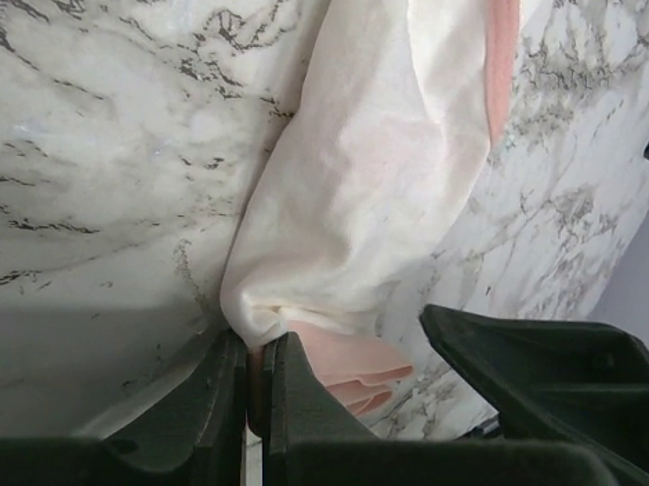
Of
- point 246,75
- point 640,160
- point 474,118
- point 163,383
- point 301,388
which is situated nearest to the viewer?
point 301,388

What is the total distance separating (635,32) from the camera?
0.325 metres

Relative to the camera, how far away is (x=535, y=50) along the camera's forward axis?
0.231 metres

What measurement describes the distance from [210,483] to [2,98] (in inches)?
2.66

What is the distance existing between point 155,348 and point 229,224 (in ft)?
0.121

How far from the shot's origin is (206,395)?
0.093m

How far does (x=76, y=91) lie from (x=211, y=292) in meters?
0.064

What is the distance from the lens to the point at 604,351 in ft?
0.622

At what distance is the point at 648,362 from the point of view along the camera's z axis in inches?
7.07

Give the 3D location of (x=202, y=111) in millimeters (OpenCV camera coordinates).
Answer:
(-26, -28, 115)

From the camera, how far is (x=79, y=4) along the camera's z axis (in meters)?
0.087

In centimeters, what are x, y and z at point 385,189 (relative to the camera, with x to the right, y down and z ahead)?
(1.6, -1.4, 14.5)

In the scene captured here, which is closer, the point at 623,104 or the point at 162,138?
the point at 162,138

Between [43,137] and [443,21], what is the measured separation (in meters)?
0.106

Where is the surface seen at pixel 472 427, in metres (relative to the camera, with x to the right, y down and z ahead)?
(0.131, 0.163, 0.479)

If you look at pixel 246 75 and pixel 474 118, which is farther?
pixel 474 118

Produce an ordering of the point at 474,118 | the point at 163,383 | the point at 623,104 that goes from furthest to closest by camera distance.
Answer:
the point at 623,104
the point at 474,118
the point at 163,383

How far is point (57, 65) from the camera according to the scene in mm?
88

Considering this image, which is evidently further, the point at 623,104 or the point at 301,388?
the point at 623,104

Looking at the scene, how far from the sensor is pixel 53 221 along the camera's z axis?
9.9cm

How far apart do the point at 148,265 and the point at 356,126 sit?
59 millimetres

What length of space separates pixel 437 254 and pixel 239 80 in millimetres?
149

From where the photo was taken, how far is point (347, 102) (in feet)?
0.424
